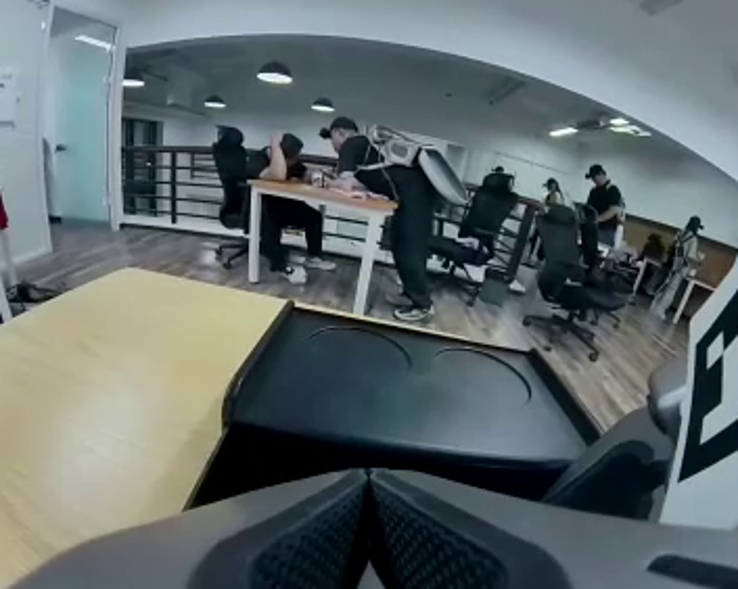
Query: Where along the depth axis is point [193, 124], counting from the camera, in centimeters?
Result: 449.9 centimeters.
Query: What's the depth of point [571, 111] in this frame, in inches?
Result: 160.9 inches.
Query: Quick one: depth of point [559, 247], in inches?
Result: 90.4 inches.
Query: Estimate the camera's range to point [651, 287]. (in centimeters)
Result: 431.2 centimeters.
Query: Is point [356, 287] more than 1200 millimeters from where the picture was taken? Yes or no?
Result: Yes.
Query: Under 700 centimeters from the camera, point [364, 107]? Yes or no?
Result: Yes.
